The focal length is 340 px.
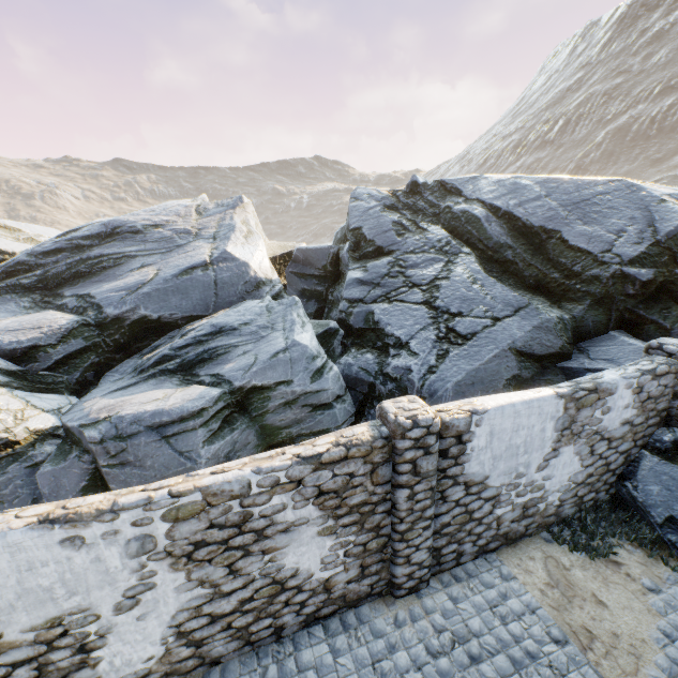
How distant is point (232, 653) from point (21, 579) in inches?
115

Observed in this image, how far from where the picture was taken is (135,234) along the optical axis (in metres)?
15.0

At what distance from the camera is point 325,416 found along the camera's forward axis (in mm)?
8785

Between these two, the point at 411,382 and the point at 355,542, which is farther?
the point at 411,382

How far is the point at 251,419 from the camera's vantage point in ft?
26.5

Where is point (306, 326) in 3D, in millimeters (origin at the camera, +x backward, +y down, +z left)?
(-9729, -375, 913)

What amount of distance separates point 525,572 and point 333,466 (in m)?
4.23

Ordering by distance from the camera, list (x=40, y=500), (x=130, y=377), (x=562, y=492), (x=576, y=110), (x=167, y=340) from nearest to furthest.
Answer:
(x=562, y=492), (x=40, y=500), (x=130, y=377), (x=167, y=340), (x=576, y=110)

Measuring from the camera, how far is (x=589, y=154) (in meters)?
60.8

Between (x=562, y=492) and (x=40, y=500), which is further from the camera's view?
(x=40, y=500)

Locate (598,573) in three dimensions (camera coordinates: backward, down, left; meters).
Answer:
(-5.79, 3.94, -4.36)

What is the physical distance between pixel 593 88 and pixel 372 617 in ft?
323

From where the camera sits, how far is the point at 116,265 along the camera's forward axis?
547 inches

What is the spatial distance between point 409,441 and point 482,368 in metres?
4.11

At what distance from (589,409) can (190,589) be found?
6720mm

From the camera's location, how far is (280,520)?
14.5 ft

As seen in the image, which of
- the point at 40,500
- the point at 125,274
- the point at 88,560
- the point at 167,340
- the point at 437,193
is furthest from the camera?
the point at 437,193

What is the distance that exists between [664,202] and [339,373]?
408 inches

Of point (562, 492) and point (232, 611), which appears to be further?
point (562, 492)

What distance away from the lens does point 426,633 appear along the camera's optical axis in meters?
5.05

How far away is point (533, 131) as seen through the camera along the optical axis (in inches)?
2971

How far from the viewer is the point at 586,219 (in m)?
10.2

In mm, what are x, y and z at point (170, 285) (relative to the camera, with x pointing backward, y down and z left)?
(-11500, -1813, 5658)
